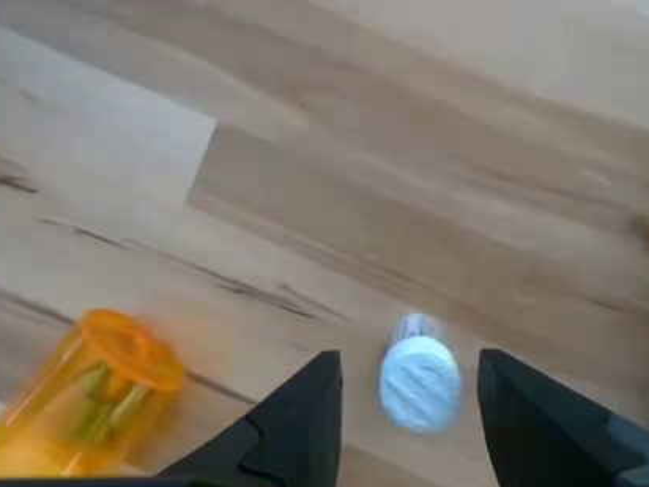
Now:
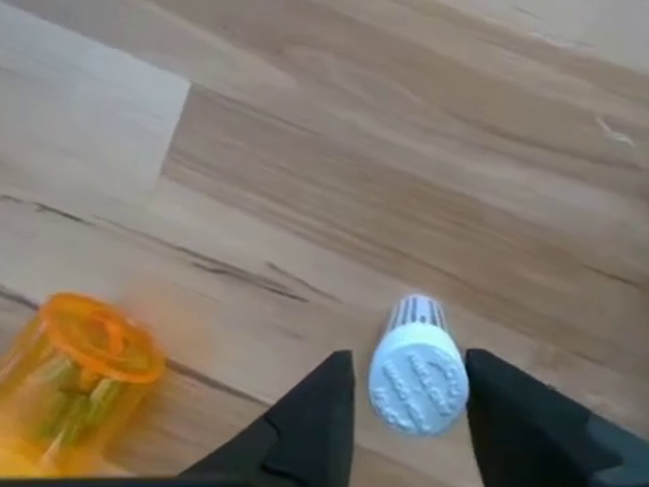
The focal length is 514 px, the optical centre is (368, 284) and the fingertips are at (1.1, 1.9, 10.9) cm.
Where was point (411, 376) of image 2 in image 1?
[412, 385]
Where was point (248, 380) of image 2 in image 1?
[259, 390]
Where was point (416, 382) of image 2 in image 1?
[417, 390]
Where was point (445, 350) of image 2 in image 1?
[444, 360]
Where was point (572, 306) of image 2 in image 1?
[558, 326]
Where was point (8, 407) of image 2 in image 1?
[45, 412]
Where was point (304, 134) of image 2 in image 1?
[318, 169]
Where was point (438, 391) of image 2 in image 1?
[436, 398]
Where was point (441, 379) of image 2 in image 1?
[439, 386]
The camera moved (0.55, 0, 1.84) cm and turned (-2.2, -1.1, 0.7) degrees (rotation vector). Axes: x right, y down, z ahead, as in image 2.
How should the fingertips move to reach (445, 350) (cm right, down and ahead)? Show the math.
Same point in image 1: (444, 360)
Lens distortion: small
With the camera's turn undone = (444, 360) rotated by (2.2, 1.1, -0.7) degrees = (455, 339)
Disparity in y = 339 - 350 = -11 px
Pixels from centre = 339 - 284 = 55 px
Depth = (focal length * move down - pixels from centre * move ahead) / disparity = (514 * 0 - 55 * 1.84) / (-11) = (0 - 101.2) / (-11) = -101.2 / (-11) = 9.2 cm
Right of the camera = (x - centre x) * depth / focal length = (445 - 368) * 9.2 / 514 = 1.4 cm
Down from the camera = (y - centre y) * depth / focal length = (350 - 284) * 9.2 / 514 = 1.2 cm
From the fingertips = (right, down, depth) - fingertips = (1.4, 1.2, 9.2) - (1.1, 1.9, 10.9) = (0.3, -0.7, -1.7) cm
If I closed now, would that point be between the fingertips? maybe
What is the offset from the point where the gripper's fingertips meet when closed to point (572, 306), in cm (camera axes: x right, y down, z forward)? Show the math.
Same point in image 1: (558, 326)
Lens distortion: small
With the camera's turn undone = (558, 326) rotated by (2.2, 1.1, -0.7) degrees = (569, 304)
Disparity in x = 569 - 572 = -3 px, too small to triangulate
Depth ≈ 16.1 cm
Right of the camera = (x - centre x) * depth / focal length = (572 - 368) * 16.1 / 514 = 6.4 cm
Down from the camera = (y - centre y) * depth / focal length = (306 - 284) * 16.1 / 514 = 0.7 cm
From the fingertips = (right, down, depth) - fingertips = (6.4, 0.7, 16.1) - (1.1, 1.9, 10.9) = (5.3, -1.2, 5.2) cm
If I closed now, would that point be between the fingertips? no
